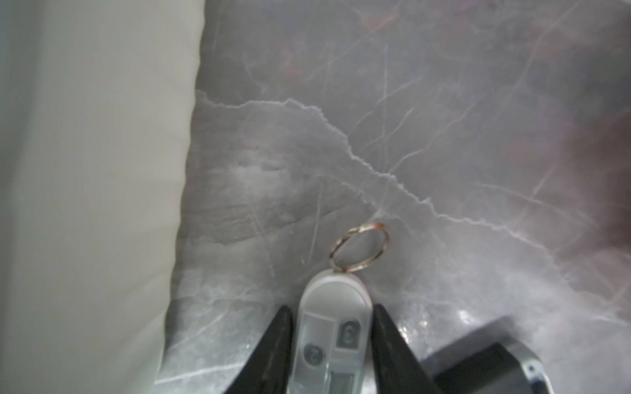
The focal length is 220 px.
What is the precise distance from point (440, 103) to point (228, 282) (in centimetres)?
11.5

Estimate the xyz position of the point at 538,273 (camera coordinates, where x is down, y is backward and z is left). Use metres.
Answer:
(0.032, -0.094, -0.091)

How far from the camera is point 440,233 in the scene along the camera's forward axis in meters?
0.094

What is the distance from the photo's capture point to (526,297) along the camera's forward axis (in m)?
0.094

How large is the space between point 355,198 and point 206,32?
0.298 ft

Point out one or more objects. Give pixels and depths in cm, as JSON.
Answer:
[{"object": "silver car key", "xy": [332, 341], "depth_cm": 8.4}]

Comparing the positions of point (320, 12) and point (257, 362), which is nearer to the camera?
point (257, 362)

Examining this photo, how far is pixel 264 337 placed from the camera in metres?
0.073

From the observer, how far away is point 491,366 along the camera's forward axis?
88mm

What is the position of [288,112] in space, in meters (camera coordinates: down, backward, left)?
(-0.032, -0.094, 0.015)

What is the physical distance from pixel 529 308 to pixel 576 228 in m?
0.038

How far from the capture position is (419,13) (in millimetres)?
94

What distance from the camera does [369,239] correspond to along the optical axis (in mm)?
94

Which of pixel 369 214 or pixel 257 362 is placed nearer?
pixel 257 362

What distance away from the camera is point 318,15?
0.308ft

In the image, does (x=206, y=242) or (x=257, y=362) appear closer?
(x=257, y=362)

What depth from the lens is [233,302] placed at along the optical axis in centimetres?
9.5

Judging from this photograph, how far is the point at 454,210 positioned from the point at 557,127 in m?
0.055
